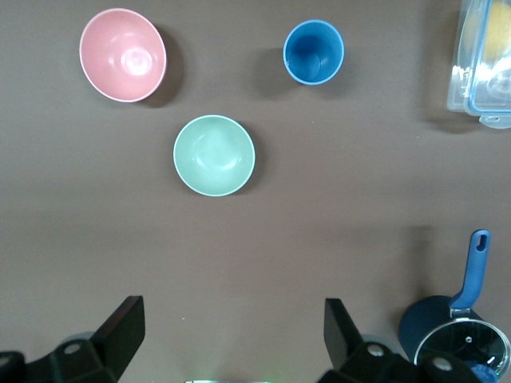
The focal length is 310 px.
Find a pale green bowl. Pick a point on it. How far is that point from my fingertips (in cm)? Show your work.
Where the fingertips would meet: at (237, 305), depth ≈ 16.4 cm
Pale green bowl: at (215, 155), depth ≈ 56.0 cm
Forward = object depth − fingertip depth = 56.0 − 16.4 = 39.6 cm
Right of the fingertips ≈ -6.6 cm
Down from the fingertips ≈ -12.6 cm
Total distance = √(forward² + right² + down²) = √(39.6² + (-6.6)² + (-12.6)²) = 42.1 cm
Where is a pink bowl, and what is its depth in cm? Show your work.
Pixel: (122, 55)
Edges: (79, 55), (165, 55)
Size in pixels = 165 − 79 = 86 px
Actual size ≈ 13.2 cm
Distance from the camera = focal length × actual size / size in pixels = 310 × 13.2 / 86 = 47.6 cm
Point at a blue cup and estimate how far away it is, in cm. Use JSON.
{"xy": [314, 52], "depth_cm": 50.8}
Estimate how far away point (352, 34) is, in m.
0.51
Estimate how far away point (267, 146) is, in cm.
55.9
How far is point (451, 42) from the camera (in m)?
0.51
